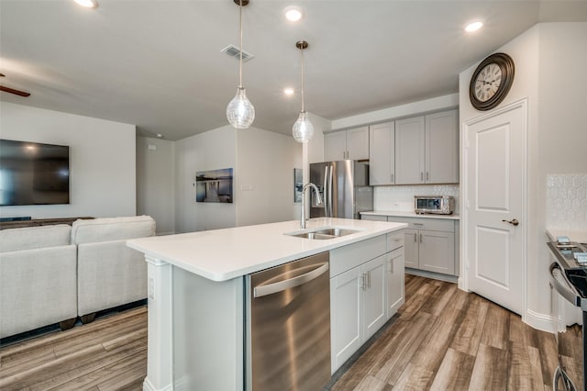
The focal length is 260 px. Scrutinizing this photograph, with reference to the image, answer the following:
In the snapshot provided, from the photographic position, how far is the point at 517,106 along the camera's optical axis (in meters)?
2.37

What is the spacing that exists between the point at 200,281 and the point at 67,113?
5.06m

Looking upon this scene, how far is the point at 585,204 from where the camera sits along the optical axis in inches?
83.0

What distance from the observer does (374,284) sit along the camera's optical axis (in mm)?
2002

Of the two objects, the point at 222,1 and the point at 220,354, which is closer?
the point at 220,354

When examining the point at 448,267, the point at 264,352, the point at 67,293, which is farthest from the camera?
the point at 448,267

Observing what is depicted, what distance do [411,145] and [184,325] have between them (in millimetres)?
3713

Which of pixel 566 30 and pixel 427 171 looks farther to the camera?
pixel 427 171

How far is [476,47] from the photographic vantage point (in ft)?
8.20

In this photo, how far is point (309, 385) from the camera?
1378 millimetres

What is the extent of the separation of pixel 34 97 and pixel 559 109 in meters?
6.28

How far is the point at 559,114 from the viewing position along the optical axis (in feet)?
7.08

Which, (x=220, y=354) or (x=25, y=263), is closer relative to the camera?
(x=220, y=354)

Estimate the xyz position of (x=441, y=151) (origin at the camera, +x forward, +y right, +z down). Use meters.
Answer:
(3.59, 2.07, -0.61)

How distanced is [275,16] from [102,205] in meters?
4.71

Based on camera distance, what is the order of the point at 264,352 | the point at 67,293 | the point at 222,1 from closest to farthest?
the point at 264,352, the point at 222,1, the point at 67,293

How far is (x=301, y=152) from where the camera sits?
648 centimetres

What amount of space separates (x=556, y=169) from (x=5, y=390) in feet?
14.0

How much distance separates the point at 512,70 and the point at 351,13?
1654 mm

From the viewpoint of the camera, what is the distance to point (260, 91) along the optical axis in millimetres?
3500

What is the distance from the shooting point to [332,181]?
4.17 metres

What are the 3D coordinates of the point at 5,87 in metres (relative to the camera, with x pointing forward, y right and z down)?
(3.18, -3.57, -1.33)

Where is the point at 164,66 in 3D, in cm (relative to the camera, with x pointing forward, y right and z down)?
(283, -142, -142)
